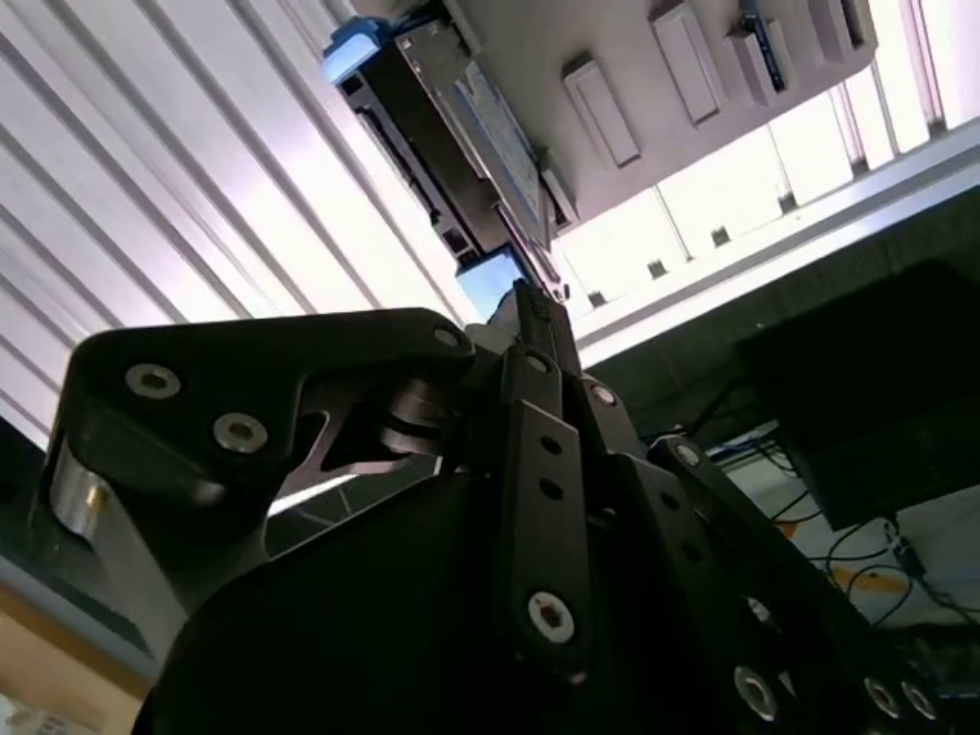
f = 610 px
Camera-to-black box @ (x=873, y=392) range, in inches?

41.7 inches

